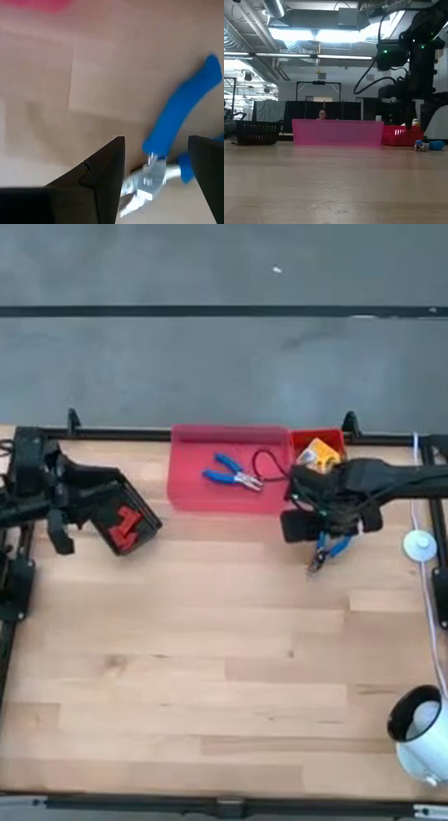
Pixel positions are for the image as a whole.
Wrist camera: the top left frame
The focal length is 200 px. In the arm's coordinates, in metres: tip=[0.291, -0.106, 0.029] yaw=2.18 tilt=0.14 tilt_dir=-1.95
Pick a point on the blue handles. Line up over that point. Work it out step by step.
Blue handles: at (186, 109)
Where the gripper would land: (158, 125)
Offset right in the picture ≈ 0.018 m
Offset up in the picture ≈ 0.012 m
Picture right, in the arm's axes = (cos(yaw), sin(yaw)) = (cos(2.18), sin(2.18)) = (-0.572, 0.820)
Picture up, in the arm's axes = (-sin(yaw), cos(yaw)) = (-0.820, -0.572)
Move = offset right × picture right + offset up × picture up = 0.018 × (-0.572, 0.820) + 0.012 × (-0.820, -0.572) = (-0.020, 0.008) m
Goal = tip + move = (0.291, -0.106) + (-0.020, 0.008) = (0.271, -0.098) m
Distance to move = √((-0.020)² + 0.008²) = 0.022 m
Lined up before the move (within 0.02 m)? 0.022 ≥ 0.02, so no
